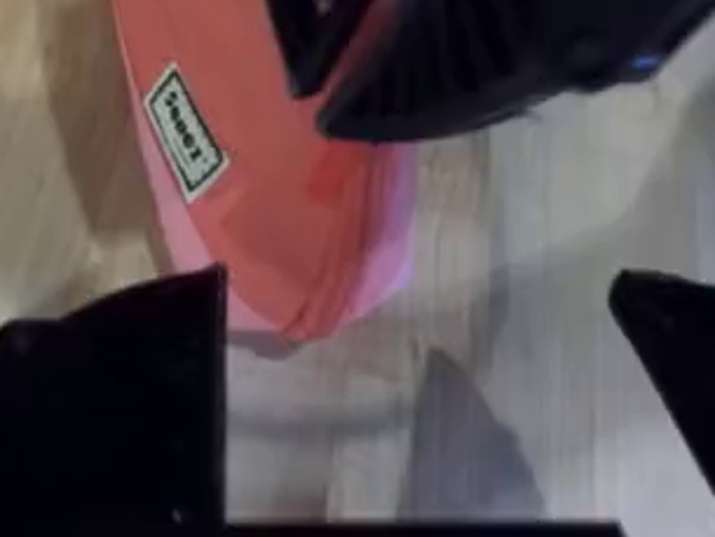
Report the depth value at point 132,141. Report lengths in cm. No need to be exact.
about 29 cm
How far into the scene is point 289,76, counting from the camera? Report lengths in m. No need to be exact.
about 0.18 m
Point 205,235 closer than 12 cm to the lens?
no
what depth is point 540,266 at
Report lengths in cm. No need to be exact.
about 33 cm
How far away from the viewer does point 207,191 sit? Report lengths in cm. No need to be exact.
about 22 cm
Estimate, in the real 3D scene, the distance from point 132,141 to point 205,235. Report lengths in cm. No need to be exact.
about 8 cm
